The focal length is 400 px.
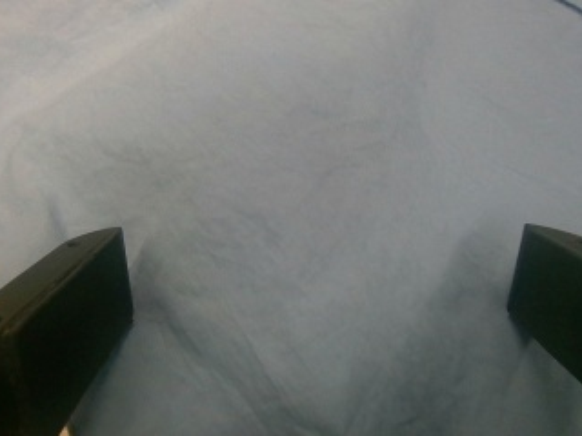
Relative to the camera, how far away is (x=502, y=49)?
140 millimetres

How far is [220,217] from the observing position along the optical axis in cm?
10.8

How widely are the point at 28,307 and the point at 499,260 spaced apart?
0.105 m

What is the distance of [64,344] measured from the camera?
64 mm

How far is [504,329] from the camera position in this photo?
0.087 metres

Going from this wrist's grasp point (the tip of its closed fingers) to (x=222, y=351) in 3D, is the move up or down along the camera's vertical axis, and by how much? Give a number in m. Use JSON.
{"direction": "down", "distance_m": 0.024}

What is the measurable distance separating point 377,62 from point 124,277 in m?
0.106

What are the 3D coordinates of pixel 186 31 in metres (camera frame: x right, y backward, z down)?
(-0.038, -0.140, -0.067)

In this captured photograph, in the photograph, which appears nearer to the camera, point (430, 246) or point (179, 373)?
point (179, 373)

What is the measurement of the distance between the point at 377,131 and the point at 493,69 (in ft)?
0.165

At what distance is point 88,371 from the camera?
71 mm

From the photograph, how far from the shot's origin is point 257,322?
96 millimetres

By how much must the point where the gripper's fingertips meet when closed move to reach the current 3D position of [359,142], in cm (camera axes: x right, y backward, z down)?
(1.4, -0.6, -3.0)

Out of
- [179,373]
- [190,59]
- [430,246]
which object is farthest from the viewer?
[190,59]

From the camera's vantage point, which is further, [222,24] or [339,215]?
[222,24]

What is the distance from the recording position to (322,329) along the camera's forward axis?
3.75 inches

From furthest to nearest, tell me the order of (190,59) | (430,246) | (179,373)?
(190,59)
(430,246)
(179,373)

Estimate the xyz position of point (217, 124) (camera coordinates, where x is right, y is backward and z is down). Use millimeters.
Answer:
(-23, -122, -29)

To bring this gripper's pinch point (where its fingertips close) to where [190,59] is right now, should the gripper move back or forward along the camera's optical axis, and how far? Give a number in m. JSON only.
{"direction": "forward", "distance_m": 0.020}

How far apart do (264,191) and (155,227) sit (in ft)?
0.103

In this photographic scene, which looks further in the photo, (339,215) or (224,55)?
(224,55)

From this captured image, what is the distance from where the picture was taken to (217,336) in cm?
9.4

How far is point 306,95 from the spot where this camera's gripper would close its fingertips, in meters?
0.049

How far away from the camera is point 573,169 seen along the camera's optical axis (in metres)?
0.118

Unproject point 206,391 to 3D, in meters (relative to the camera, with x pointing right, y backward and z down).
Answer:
(-0.018, -0.083, 0.037)

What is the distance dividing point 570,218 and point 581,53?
6.9 cm
